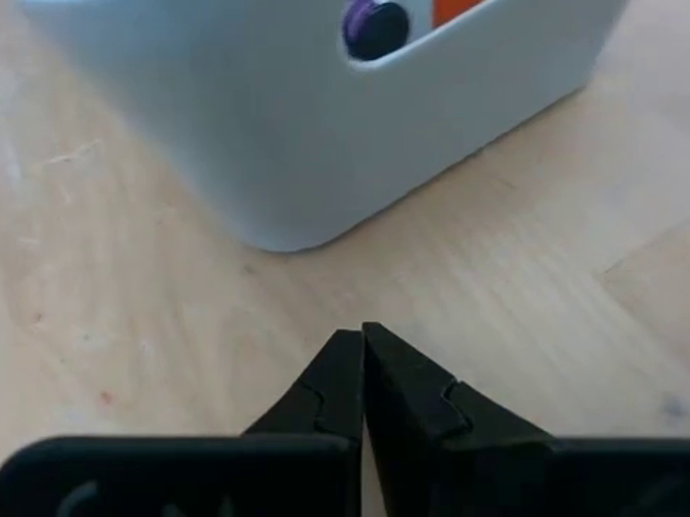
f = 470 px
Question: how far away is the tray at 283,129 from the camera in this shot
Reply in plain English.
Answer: Approximately 8.3 centimeters.

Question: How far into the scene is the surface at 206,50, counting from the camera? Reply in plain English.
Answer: It's roughly 6.5 centimeters from the lens.

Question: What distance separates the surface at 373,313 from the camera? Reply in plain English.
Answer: The depth is 11.6 centimeters.

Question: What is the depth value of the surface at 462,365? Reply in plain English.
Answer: Looks like 10.7 centimeters.

